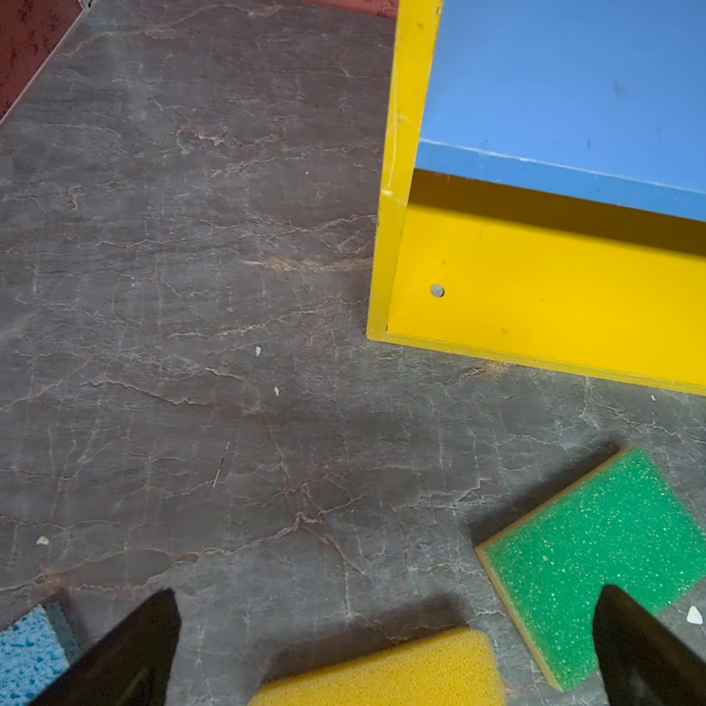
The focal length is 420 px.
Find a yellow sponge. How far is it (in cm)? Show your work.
Position in the image: (381, 693)
Opposite edges: (261, 688), (503, 688)
Size in pixels = 503 - 261 = 242 px
Actual size ≈ 10.7 cm
Distance from the camera = focal length · actual size / size in pixels = 420 · 10.7 / 242 = 18.6 cm
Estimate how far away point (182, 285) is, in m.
0.284
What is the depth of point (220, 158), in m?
0.332
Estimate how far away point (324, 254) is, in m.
0.305
